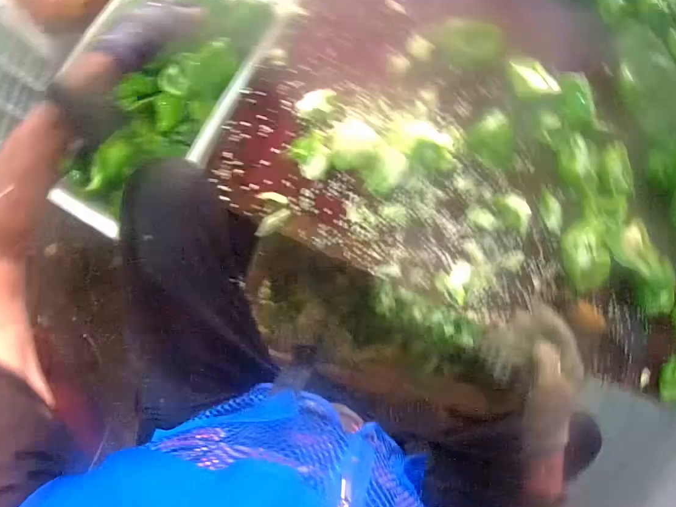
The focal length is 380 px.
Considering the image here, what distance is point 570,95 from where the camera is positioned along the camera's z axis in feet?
1.452

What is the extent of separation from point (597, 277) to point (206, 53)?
0.709 meters

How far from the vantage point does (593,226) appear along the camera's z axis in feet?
1.543

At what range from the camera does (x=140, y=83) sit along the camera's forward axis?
504 millimetres

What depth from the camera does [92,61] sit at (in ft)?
0.763

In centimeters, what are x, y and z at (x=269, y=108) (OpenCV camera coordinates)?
(-8.7, -18.8, 45.5)

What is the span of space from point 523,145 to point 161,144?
585mm

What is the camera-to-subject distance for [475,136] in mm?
462

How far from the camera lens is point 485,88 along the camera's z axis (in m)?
0.493

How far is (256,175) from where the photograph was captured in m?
0.449

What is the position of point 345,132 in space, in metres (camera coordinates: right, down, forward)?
(0.010, -0.142, 0.425)

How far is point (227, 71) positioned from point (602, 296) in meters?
0.708

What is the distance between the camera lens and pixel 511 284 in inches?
19.18

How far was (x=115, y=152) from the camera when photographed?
22.26 inches

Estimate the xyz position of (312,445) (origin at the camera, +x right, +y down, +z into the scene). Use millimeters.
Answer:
(-16, 142, 251)
